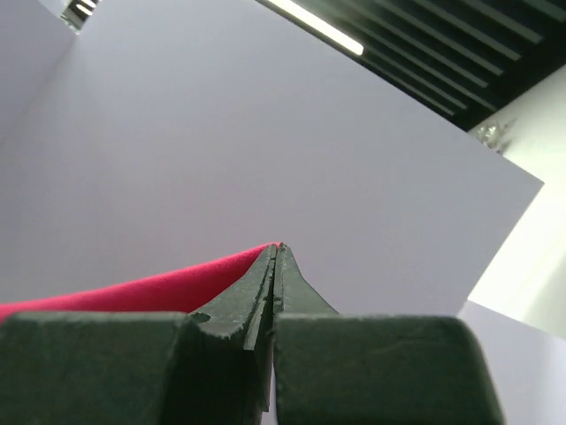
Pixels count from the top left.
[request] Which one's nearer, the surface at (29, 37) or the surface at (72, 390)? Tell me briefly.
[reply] The surface at (72, 390) is nearer the lens.
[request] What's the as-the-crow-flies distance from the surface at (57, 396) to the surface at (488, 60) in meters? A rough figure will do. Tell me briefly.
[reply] Close to 3.17 metres.
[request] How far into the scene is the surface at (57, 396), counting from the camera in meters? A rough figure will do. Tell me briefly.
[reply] That's 0.03 metres.
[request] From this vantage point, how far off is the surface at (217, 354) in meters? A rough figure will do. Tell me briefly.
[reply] I'd say 0.05 metres.
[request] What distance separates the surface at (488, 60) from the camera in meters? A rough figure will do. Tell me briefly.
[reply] It's 2.58 metres away.
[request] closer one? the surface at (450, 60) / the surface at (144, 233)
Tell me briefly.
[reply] That's the surface at (144, 233).
